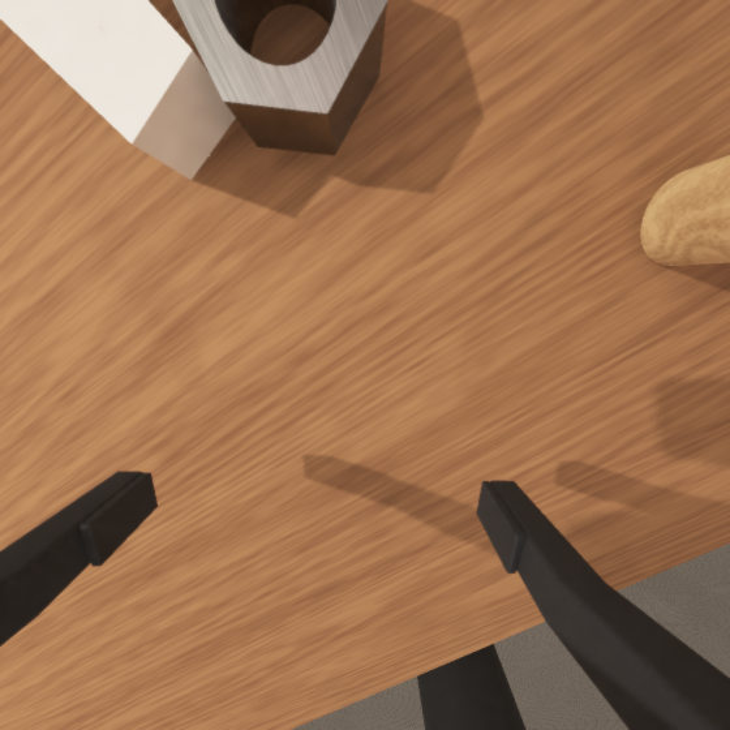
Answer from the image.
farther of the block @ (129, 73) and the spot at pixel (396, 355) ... spot at pixel (396, 355)
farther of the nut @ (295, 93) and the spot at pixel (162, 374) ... spot at pixel (162, 374)
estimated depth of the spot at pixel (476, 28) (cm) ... 6.9
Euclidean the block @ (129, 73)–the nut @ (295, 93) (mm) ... 33
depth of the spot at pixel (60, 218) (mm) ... 80
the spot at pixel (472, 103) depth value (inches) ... 2.9
